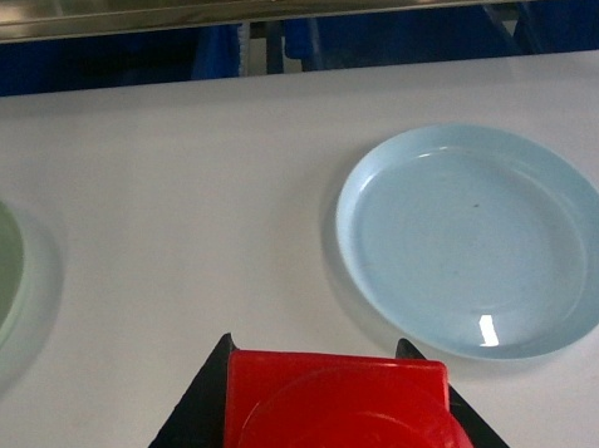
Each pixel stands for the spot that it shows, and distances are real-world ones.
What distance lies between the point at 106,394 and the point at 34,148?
0.766 feet

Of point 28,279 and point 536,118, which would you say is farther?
point 536,118

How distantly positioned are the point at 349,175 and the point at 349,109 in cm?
9.3

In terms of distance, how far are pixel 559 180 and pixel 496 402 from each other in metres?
0.175

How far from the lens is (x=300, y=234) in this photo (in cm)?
36.4

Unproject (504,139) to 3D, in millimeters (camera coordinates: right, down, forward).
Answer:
(156, -64, 398)

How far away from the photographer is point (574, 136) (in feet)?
1.359

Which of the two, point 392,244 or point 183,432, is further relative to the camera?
point 392,244

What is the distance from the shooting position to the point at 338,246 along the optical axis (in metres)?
0.357

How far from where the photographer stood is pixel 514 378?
1.000ft

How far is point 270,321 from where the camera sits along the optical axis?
0.324 metres

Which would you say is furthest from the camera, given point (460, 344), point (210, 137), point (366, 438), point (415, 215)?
point (210, 137)

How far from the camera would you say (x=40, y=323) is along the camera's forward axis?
324mm

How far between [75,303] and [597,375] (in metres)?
0.330

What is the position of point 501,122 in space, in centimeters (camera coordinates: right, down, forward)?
(16.4, -8.3, 42.4)

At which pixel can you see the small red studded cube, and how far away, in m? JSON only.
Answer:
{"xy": [340, 447], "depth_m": 0.061}

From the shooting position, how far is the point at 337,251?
0.355 m

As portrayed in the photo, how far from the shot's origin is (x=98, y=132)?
0.428 metres

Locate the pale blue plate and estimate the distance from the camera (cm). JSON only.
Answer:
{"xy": [481, 240], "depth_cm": 35.7}
